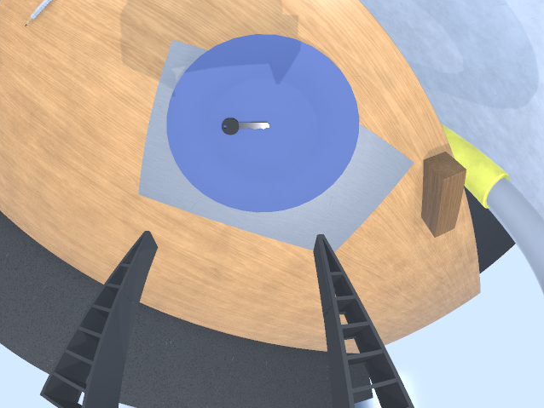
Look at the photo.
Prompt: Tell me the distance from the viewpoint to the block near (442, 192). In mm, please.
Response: Somewhere near 247 mm.

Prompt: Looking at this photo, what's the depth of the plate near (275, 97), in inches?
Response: Maybe 8.7 in.

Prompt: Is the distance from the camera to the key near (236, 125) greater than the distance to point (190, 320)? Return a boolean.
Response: False

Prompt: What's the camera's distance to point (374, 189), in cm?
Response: Close to 30.6 cm.

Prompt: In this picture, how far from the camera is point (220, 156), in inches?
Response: 10.3 in.

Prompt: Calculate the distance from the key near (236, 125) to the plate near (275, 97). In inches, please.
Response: I'd say 2.1 in.

